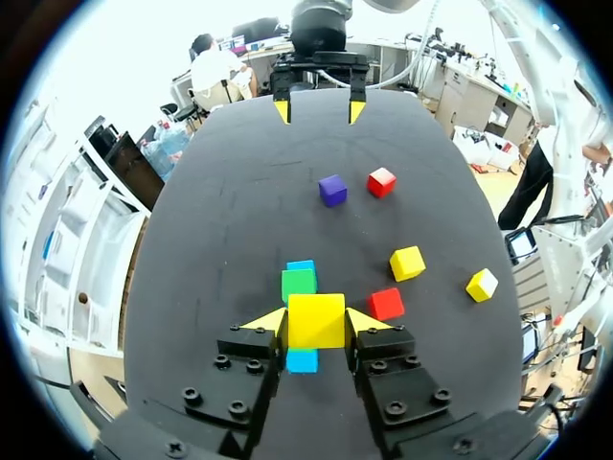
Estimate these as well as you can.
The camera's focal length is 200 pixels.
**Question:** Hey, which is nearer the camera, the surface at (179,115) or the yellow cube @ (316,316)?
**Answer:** the yellow cube @ (316,316)

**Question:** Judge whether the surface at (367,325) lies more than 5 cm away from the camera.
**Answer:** yes

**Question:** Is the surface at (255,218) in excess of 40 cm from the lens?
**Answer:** no

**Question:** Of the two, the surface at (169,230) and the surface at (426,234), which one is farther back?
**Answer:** the surface at (169,230)

